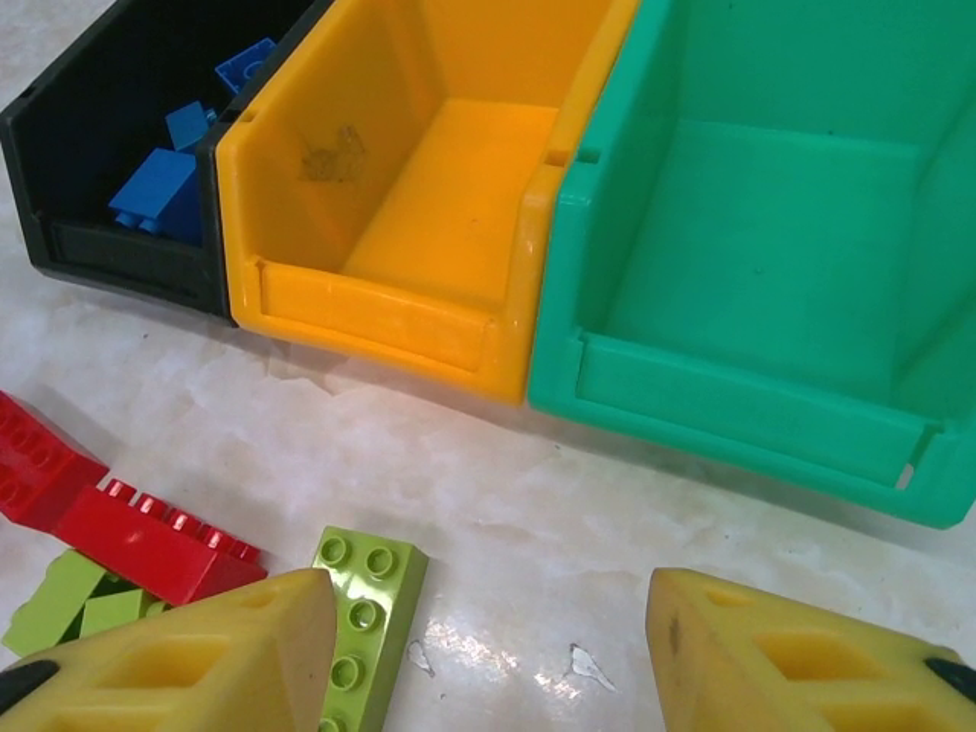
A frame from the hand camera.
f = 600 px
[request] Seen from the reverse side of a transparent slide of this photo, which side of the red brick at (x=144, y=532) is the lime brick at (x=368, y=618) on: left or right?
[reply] left
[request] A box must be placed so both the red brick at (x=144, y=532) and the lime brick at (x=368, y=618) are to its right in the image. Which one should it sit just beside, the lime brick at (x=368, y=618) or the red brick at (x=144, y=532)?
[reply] the red brick
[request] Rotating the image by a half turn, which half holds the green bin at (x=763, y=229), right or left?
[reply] left
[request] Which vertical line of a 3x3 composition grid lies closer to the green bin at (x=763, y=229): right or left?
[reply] right
